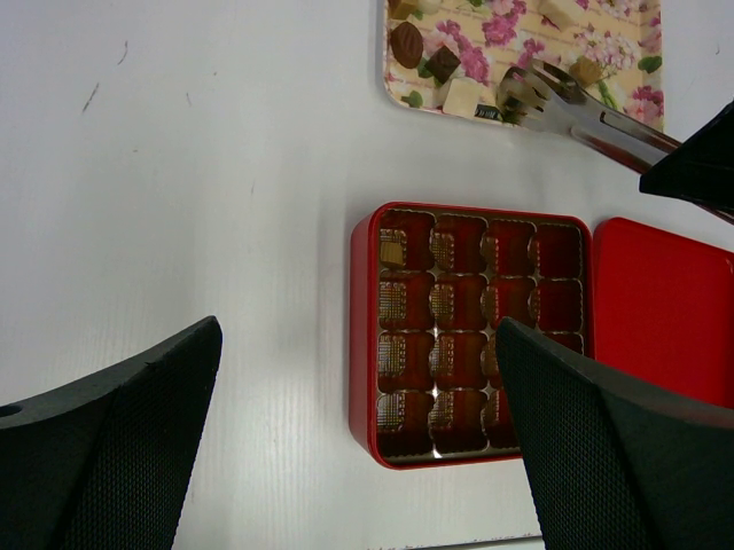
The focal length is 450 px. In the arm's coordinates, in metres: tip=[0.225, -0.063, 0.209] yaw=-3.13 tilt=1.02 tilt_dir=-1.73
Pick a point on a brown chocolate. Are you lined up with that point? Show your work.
Brown chocolate: pixel (406, 40)
Going straight down, the gripper lands at: (289, 332)
Offset right in the image ≈ 0.090 m
Offset up in the image ≈ 0.242 m
Image right, in the arm's axes = (cos(yaw), sin(yaw)) = (cos(-3.13), sin(-3.13)) = (-1.000, -0.012)
Image up, in the arm's axes = (-sin(yaw), cos(yaw)) = (0.012, -1.000)
Move = offset right × image right + offset up × image up = 0.090 × (-1.000, -0.012) + 0.242 × (0.012, -1.000) = (-0.087, -0.243) m
New position = tip + move = (0.225, -0.063) + (-0.087, -0.243) = (0.138, -0.306) m
Distance to move = √((-0.087)² + (-0.243)²) = 0.258 m
Lined up (within 0.02 m)? 0.258 ≥ 0.02, so no
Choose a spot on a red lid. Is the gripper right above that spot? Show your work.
Red lid: pixel (663, 285)
Going straight down, the gripper lands at: (289, 332)
Offset right in the image ≈ 0.363 m
Offset up in the image ≈ 0.045 m
Image right, in the arm's axes = (cos(yaw), sin(yaw)) = (cos(-3.13), sin(-3.13)) = (-1.000, -0.012)
Image up, in the arm's axes = (-sin(yaw), cos(yaw)) = (0.012, -1.000)
Move = offset right × image right + offset up × image up = 0.363 × (-1.000, -0.012) + 0.045 × (0.012, -1.000) = (-0.362, -0.049) m
New position = tip + move = (0.225, -0.063) + (-0.362, -0.049) = (-0.137, -0.112) m
Distance to move = √((-0.362)² + (-0.049)²) = 0.365 m
Lined up (within 0.02 m)? 0.365 ≥ 0.02, so no
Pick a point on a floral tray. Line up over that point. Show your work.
Floral tray: pixel (496, 34)
Going straight down, the gripper lands at: (289, 332)
Offset right in the image ≈ 0.180 m
Offset up in the image ≈ 0.270 m
Image right, in the arm's axes = (cos(yaw), sin(yaw)) = (cos(-3.13), sin(-3.13)) = (-1.000, -0.012)
Image up, in the arm's axes = (-sin(yaw), cos(yaw)) = (0.012, -1.000)
Move = offset right × image right + offset up × image up = 0.180 × (-1.000, -0.012) + 0.270 × (0.012, -1.000) = (-0.177, -0.272) m
New position = tip + move = (0.225, -0.063) + (-0.177, -0.272) = (0.048, -0.335) m
Distance to move = √((-0.177)² + (-0.272)²) = 0.325 m
Lined up before the move (within 0.02 m)? 0.325 ≥ 0.02, so no
